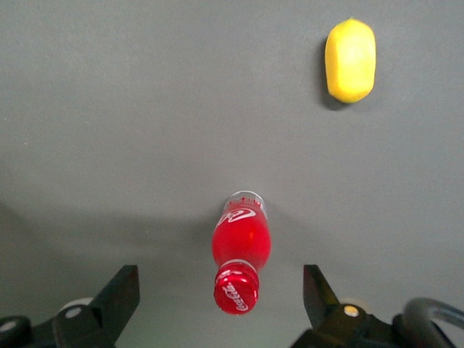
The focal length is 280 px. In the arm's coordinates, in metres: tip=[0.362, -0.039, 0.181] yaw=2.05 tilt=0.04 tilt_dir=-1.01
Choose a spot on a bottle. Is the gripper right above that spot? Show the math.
Bottle: pixel (240, 250)
Going straight down, the gripper lands at: (227, 228)
Offset right in the picture ≈ 0.010 m
Offset up in the picture ≈ -0.006 m
Picture right, in the arm's axes = (cos(yaw), sin(yaw)) = (cos(2.05), sin(2.05)) = (-0.461, 0.887)
Picture up, in the arm's axes = (-sin(yaw), cos(yaw)) = (-0.887, -0.461)
Move = offset right × picture right + offset up × picture up = 0.010 × (-0.461, 0.887) + (-0.006) × (-0.887, -0.461) = (0.001, 0.012) m
Target = tip + move = (0.362, -0.039) + (0.001, 0.012) = (0.363, -0.027) m
Distance to move = √(0.001² + 0.012²) = 0.012 m
Lined up (within 0.02 m)? 0.012 < 0.02, so yes
